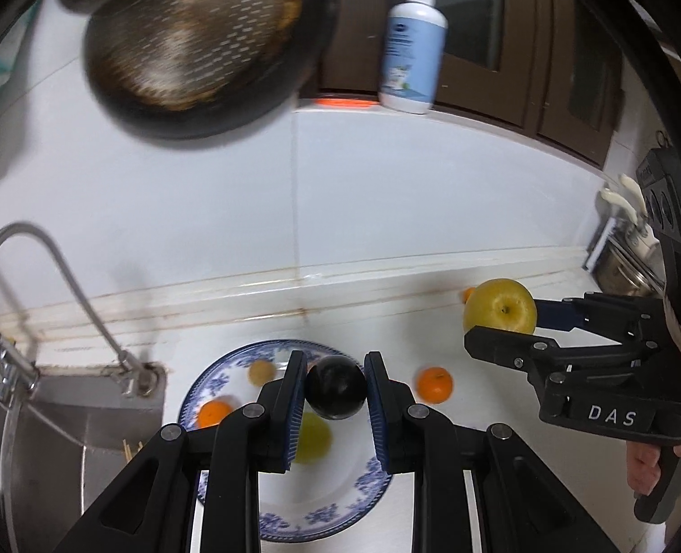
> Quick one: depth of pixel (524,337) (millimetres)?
The depth is 111 millimetres.
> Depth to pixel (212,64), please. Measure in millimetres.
139 millimetres or so.
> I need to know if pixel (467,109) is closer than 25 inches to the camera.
yes
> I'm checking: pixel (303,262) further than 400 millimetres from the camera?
no
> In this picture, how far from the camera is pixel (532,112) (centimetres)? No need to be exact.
The camera is 32 centimetres from pixel (532,112).
